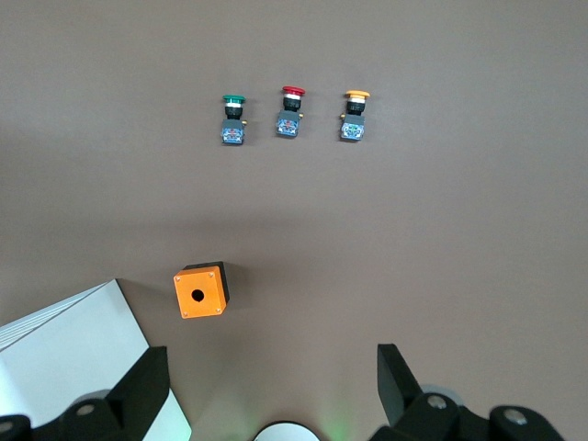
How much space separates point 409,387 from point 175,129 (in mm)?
602

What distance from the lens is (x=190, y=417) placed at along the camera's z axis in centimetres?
72.5

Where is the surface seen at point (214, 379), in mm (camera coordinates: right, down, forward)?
(-163, 315, 705)

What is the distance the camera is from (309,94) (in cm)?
59.9

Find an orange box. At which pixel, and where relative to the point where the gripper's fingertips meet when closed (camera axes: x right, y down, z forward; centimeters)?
[200,289], offset (-15.1, 5.6, 43.9)

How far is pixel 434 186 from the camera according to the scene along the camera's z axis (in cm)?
61.7

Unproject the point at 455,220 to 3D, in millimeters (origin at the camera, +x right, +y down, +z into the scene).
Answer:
(281, -2, 626)

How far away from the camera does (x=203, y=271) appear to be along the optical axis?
0.61 metres

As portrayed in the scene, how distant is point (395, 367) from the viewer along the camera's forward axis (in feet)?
0.41

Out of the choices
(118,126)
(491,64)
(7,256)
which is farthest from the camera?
(7,256)

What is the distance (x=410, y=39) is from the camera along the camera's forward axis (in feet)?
1.89

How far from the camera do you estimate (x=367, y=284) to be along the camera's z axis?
65.4 centimetres

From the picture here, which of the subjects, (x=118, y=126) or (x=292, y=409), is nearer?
(x=118, y=126)

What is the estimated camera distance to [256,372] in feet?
2.29

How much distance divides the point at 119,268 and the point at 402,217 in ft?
1.75

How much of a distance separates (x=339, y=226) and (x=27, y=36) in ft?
2.05

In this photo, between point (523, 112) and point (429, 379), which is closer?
point (523, 112)

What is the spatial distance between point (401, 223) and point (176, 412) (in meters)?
0.57

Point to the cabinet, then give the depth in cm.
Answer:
(73, 368), 49.5 cm
